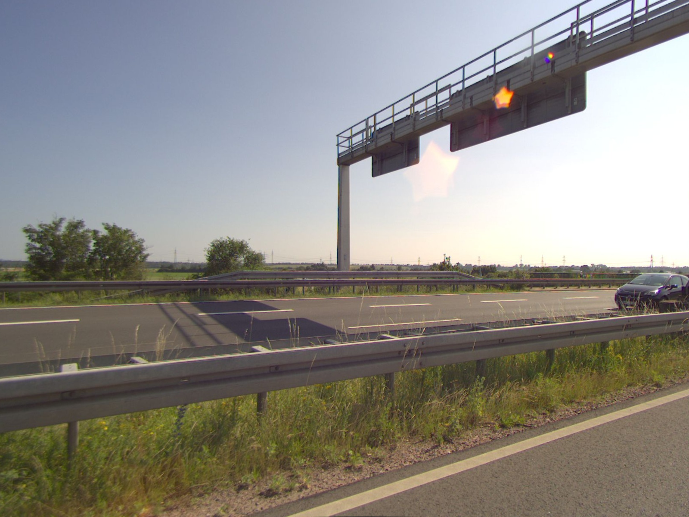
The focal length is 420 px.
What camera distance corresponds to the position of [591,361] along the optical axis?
5509 mm

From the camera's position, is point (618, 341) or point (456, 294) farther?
point (456, 294)

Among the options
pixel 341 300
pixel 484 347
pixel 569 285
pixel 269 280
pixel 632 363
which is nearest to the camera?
pixel 484 347

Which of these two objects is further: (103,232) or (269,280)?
(103,232)

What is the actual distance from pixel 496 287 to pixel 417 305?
11.7 metres

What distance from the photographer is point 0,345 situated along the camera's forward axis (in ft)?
26.2

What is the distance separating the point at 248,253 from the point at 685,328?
19319 mm

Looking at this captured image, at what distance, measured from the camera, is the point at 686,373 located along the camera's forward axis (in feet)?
19.1

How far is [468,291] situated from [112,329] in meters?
17.1

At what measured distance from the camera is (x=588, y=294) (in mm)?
22271

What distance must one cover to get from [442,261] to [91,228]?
2322cm

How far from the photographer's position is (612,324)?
5.80 meters

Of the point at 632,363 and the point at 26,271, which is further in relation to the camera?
the point at 26,271

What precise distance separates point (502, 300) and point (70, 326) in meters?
15.5

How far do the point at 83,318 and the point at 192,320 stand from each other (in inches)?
105

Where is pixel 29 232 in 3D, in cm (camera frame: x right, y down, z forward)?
(-1462, -119, 2058)

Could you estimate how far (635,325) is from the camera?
19.9 feet

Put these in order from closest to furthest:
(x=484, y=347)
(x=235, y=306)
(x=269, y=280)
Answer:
(x=484, y=347) → (x=235, y=306) → (x=269, y=280)

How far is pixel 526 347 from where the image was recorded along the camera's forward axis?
483 centimetres

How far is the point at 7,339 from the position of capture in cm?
870

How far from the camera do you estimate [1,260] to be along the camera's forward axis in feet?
65.0

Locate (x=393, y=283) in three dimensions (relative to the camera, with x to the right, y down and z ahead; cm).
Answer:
(259, 127, 2213)

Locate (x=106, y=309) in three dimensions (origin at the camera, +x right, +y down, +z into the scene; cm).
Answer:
(-713, 147, 1311)
